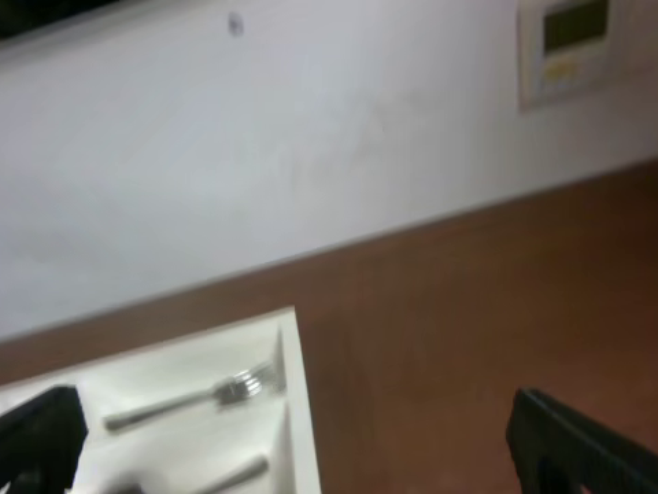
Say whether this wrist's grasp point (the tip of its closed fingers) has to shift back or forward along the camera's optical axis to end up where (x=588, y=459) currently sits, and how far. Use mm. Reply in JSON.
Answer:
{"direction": "back", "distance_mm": 21}

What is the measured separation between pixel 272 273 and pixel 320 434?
300mm

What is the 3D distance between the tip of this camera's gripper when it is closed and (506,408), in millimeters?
357

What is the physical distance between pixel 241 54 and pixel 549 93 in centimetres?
42.3

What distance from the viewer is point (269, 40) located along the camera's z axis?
550 millimetres

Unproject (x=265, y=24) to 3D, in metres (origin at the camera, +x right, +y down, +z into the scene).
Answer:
(-0.079, -0.275, 0.541)

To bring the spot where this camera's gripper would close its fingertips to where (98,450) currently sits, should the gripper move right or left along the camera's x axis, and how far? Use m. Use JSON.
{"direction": "left", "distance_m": 0.204}

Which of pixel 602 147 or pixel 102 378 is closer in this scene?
pixel 102 378

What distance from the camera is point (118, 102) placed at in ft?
1.812

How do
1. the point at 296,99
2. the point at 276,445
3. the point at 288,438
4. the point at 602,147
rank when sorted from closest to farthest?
1. the point at 288,438
2. the point at 276,445
3. the point at 296,99
4. the point at 602,147

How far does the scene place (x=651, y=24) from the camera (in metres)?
0.619

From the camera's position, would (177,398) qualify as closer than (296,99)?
Yes

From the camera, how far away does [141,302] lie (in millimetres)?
679

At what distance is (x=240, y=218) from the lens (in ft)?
2.155

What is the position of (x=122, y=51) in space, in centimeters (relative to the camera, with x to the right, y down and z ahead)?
(-25.5, -24.2, 52.7)

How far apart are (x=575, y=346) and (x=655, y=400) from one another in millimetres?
73

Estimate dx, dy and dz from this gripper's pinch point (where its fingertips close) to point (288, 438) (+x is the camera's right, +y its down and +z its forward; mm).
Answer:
(-26, 127, 279)

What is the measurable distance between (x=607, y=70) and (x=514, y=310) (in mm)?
387

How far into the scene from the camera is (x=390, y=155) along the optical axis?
2.125 feet

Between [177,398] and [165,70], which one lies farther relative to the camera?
[165,70]

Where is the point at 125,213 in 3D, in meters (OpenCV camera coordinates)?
(-0.296, -0.049, 0.623)

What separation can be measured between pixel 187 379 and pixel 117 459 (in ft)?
0.364

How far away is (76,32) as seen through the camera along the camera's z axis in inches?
20.03

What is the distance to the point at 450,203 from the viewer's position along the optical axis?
70.1cm

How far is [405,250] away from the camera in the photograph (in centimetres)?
64.2

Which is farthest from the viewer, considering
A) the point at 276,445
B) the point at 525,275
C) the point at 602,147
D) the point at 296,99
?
the point at 602,147

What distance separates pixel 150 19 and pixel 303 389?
0.461 m
